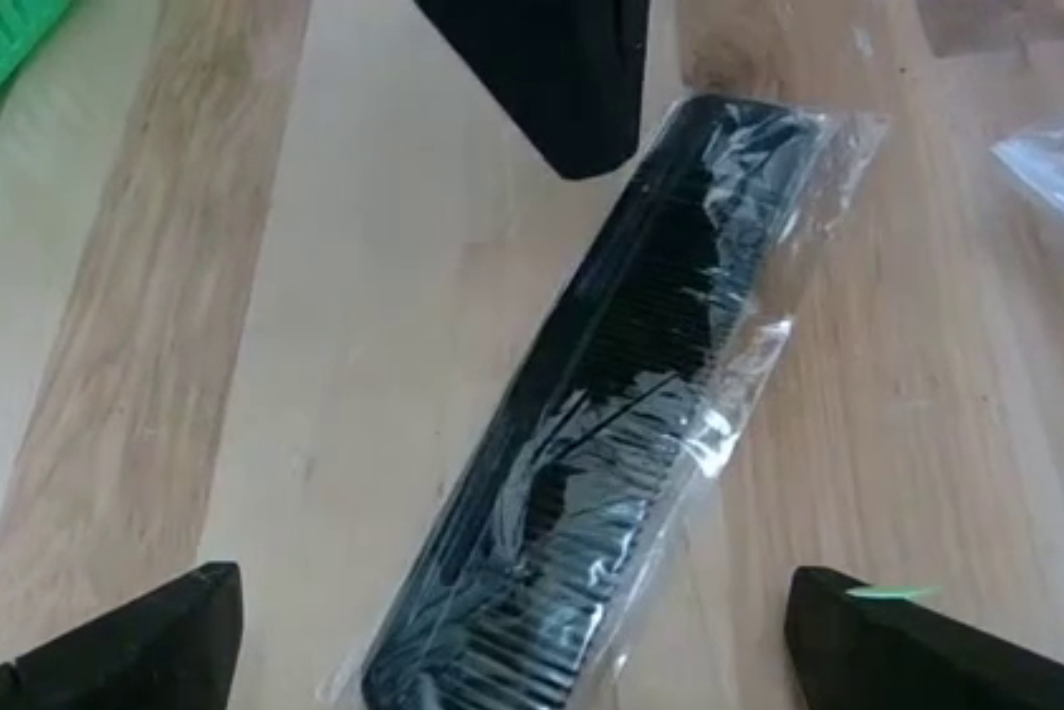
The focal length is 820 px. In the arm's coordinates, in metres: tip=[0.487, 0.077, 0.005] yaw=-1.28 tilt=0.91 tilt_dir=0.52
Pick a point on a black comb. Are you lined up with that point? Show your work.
Black comb: pixel (499, 627)
Going straight down, the gripper lands at: (537, 628)
Error right in the picture ≈ -0.006 m
Error up in the picture ≈ 0.001 m
Picture right, in the arm's axes = (cos(yaw), sin(yaw)) = (cos(-1.28), sin(-1.28)) = (0.287, -0.958)
Picture up, in the arm's axes = (-sin(yaw), cos(yaw)) = (0.958, 0.287)
Move = error right · picture right + error up · picture up = -0.006 · (0.287, -0.958) + 0.001 · (0.958, 0.287) = (-0.001, 0.006) m
Target = tip + move = (0.487, 0.077) + (-0.001, 0.006) = (0.486, 0.083) m
Distance to move = √((-0.001)² + 0.006²) = 0.006 m
Lined up (within 0.02 m)? 0.006 < 0.02, so yes
